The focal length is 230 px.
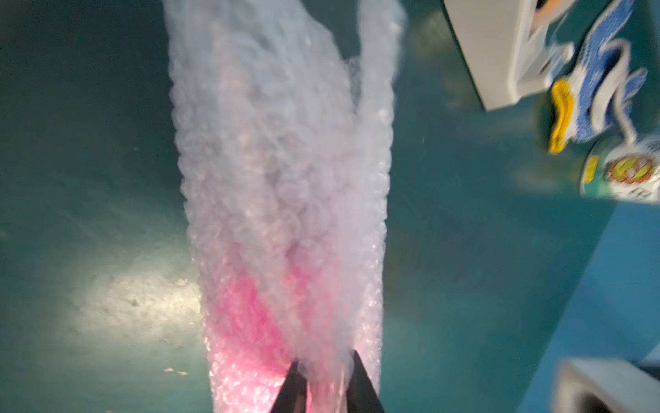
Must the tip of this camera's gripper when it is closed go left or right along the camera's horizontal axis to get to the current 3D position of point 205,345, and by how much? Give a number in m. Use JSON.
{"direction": "left", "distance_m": 0.082}

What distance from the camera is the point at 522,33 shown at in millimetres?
151

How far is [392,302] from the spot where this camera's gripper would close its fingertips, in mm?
147

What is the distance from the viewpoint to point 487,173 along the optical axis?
0.236 m

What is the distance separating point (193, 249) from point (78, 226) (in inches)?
2.01

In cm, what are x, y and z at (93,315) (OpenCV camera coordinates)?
(-12.7, 5.3, 12.5)

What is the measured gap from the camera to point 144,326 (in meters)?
0.137

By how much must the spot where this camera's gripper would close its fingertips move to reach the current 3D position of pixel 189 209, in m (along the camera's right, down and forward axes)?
(-0.078, -0.052, 0.035)

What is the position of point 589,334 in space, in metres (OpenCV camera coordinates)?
(0.460, 0.202, 0.403)

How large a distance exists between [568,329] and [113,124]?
0.674m

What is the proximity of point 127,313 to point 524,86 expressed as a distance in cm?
31.3

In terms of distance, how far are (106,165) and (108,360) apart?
0.106 m

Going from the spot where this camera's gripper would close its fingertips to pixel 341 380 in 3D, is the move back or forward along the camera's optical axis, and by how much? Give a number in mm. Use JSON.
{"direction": "back", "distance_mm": 18}

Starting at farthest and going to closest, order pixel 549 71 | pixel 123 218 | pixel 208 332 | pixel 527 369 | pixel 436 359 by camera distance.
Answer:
pixel 527 369 > pixel 436 359 > pixel 549 71 > pixel 208 332 > pixel 123 218

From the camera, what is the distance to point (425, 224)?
21.7 centimetres

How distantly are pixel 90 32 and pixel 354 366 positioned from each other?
0.167 metres

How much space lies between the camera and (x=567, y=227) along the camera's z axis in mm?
348

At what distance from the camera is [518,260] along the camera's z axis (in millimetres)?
309

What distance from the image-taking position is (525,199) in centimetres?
27.9

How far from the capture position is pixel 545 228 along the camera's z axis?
1.049 feet

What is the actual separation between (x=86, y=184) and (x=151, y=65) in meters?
0.062

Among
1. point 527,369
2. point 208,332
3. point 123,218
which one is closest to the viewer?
point 123,218

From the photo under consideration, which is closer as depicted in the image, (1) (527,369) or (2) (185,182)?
(2) (185,182)

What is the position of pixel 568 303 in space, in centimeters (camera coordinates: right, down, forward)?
(44.8, 15.9, 42.7)

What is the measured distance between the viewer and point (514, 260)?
305 mm

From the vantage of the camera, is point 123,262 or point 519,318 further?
point 519,318

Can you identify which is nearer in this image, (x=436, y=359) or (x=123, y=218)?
(x=123, y=218)
